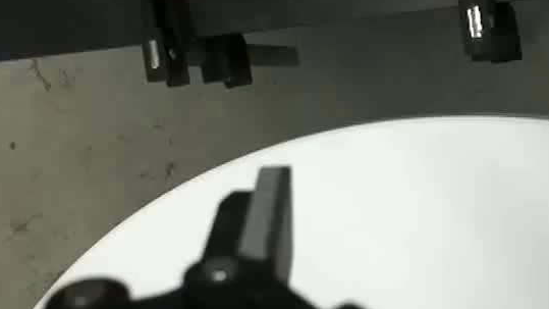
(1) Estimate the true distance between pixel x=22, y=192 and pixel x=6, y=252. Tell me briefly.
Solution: I get 0.4ft.
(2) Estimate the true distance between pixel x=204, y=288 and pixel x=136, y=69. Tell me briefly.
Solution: I get 4.4ft.
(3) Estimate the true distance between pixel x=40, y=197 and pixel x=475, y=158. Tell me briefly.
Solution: I get 4.1ft.
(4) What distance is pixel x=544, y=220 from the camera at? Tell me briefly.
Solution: 1.5ft, roughly.
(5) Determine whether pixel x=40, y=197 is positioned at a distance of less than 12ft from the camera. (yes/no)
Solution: yes
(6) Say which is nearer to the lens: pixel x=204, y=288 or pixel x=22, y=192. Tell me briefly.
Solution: That would be pixel x=204, y=288.
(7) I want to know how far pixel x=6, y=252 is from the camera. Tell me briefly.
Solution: I'd estimate 5.3ft.
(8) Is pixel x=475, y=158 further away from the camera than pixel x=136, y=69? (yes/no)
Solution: no
